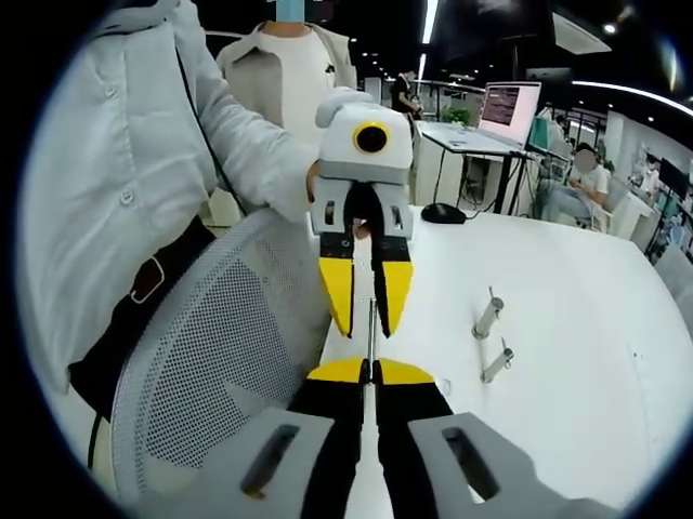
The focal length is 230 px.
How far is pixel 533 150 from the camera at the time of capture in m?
1.220

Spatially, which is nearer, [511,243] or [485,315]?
[485,315]

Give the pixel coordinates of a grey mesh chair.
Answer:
(218, 358)

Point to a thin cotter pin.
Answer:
(373, 330)

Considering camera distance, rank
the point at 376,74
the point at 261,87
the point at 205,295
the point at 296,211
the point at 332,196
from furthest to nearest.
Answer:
the point at 376,74
the point at 261,87
the point at 296,211
the point at 205,295
the point at 332,196

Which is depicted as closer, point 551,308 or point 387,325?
point 387,325

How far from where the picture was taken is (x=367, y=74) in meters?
4.146

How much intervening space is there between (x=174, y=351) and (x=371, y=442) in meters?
0.214

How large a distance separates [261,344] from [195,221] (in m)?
0.165

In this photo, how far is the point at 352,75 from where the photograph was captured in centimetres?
46.5

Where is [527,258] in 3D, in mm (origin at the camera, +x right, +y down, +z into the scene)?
(359, -5, 397)

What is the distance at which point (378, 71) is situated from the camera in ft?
13.201

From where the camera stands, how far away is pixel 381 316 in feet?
0.458

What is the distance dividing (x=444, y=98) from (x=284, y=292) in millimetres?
5515

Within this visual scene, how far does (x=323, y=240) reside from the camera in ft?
0.496

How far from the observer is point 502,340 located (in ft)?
0.843

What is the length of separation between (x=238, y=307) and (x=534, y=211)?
2.458 metres

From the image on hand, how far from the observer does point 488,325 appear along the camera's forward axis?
0.253 metres

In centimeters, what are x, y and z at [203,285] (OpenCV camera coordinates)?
(-16.2, 2.5, 19.6)
